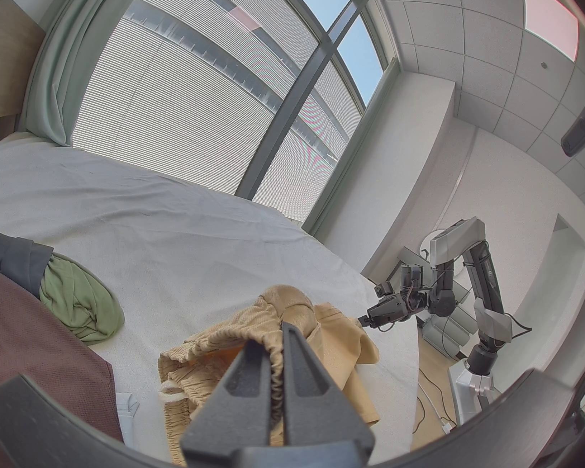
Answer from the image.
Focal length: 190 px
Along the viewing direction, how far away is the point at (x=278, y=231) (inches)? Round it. 43
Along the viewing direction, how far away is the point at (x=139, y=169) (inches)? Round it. 29
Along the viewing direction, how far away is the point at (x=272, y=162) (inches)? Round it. 60
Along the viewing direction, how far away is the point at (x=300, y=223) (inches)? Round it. 88
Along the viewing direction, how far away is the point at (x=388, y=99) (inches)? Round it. 78
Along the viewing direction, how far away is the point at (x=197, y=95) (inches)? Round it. 35
